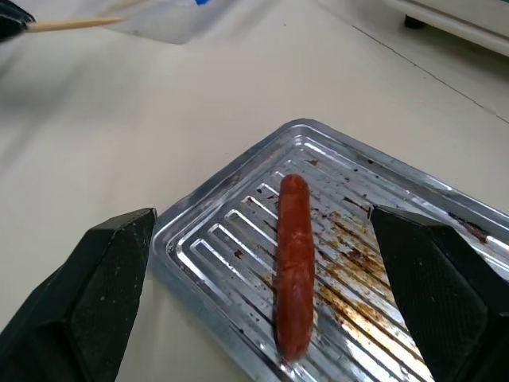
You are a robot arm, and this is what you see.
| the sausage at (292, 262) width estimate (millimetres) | 18 |
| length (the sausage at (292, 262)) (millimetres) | 98 |
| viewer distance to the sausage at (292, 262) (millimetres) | 147 |
